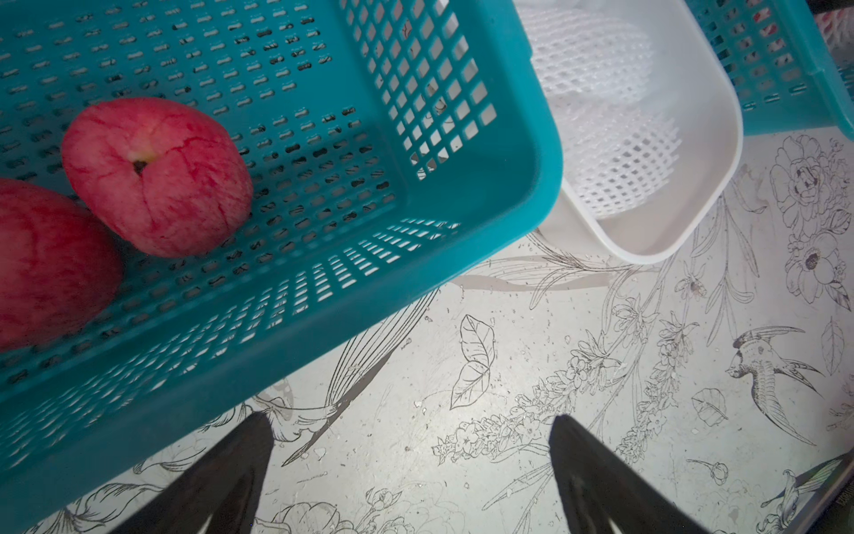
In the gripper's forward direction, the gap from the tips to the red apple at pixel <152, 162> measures 2.6 in.
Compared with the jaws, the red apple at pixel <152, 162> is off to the left.
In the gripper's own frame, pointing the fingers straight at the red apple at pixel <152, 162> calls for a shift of 4.3 in to the left and 2.6 in up.
